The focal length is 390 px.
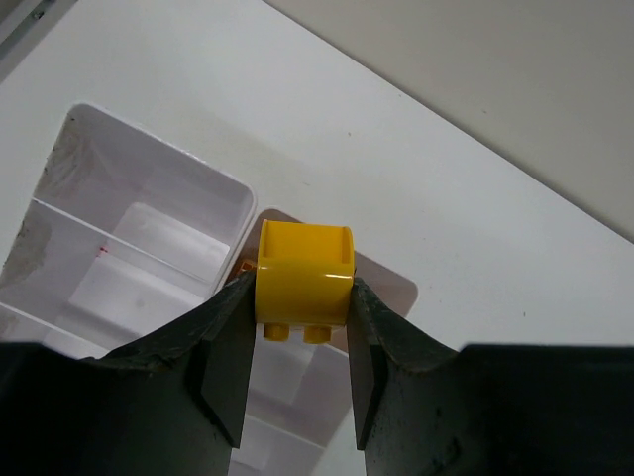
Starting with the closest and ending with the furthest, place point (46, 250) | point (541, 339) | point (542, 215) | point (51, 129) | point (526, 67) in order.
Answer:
1. point (46, 250)
2. point (51, 129)
3. point (526, 67)
4. point (541, 339)
5. point (542, 215)

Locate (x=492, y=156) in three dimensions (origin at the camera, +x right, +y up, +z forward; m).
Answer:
(0.186, 0.090, 0.410)

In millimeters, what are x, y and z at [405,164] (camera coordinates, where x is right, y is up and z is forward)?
(86, 75, 378)

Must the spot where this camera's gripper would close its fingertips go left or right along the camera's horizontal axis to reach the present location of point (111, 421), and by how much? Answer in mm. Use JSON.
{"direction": "left", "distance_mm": 21}

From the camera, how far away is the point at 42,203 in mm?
180

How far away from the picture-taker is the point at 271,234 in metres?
0.14

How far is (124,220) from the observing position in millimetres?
292

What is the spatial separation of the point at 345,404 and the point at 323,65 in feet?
1.00

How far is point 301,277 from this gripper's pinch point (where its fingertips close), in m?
0.02

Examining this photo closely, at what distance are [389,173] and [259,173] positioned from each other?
4.90 inches

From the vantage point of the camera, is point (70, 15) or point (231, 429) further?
point (70, 15)

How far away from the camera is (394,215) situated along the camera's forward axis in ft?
1.19

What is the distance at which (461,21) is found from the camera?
12.04 inches

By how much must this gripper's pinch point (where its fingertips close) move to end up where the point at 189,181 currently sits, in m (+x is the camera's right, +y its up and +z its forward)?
(-0.063, 0.049, 0.063)

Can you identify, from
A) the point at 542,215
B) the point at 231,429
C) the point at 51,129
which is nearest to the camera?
the point at 231,429

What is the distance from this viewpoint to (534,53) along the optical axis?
11.92 inches

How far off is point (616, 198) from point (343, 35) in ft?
1.07

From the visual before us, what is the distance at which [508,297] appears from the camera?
38.0 centimetres

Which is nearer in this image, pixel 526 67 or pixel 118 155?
pixel 118 155

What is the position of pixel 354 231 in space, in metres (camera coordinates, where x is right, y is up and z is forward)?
(0.033, 0.009, 0.348)

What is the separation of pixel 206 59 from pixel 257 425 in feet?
1.01

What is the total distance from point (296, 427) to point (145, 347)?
0.607 ft

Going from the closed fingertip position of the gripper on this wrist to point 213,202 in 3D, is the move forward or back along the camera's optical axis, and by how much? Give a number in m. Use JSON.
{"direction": "forward", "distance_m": 0.082}

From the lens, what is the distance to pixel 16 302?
202 millimetres

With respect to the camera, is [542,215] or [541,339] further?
[542,215]

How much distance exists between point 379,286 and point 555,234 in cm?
29.5

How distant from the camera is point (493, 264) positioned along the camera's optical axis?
383 millimetres
